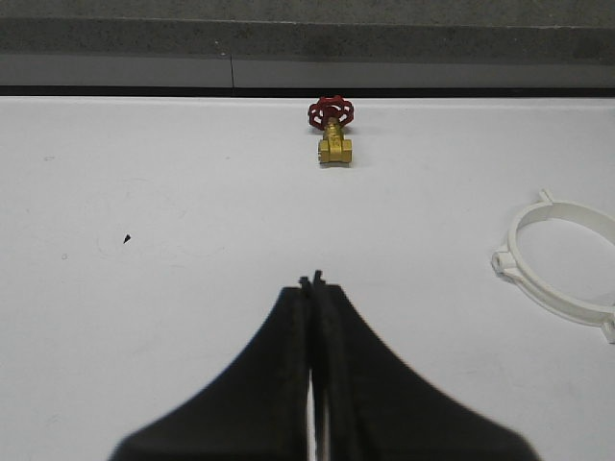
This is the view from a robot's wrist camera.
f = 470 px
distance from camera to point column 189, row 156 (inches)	19.9
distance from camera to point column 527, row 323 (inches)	14.9
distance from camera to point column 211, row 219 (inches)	17.5
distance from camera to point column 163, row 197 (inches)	18.1
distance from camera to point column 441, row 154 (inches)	20.6
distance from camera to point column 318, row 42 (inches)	21.1
